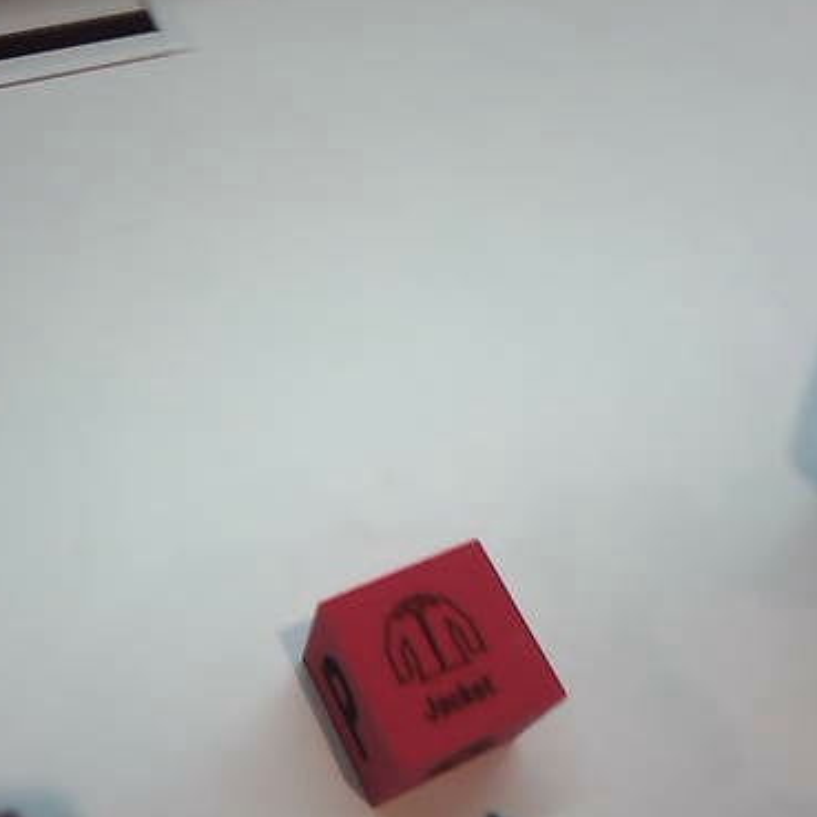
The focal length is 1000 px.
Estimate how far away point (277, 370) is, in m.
0.369
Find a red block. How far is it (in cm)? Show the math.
Position in the image: (428, 669)
Edge pixels: (385, 579), (472, 756)
Span in the image = √((472 − 385)² + (756 − 579)²) = 197 px
True span ≈ 5.2 cm
Depth = focal length × true span ÷ span in the image = 1000 × 5.2 ÷ 197 = 26.4 cm
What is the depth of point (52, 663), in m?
0.308
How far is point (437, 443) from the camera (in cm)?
36.3
